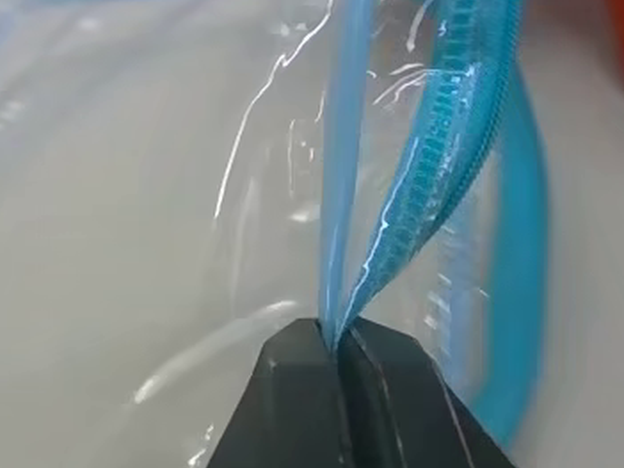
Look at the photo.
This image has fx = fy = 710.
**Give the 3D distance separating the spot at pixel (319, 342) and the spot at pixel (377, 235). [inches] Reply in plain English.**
The straight-line distance between the spot at pixel (319, 342) and the spot at pixel (377, 235) is 1 inch.

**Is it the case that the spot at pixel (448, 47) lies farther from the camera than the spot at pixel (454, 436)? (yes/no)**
Yes.

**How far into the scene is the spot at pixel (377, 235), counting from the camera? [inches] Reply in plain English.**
Looking through the camera, the spot at pixel (377, 235) is about 4 inches away.

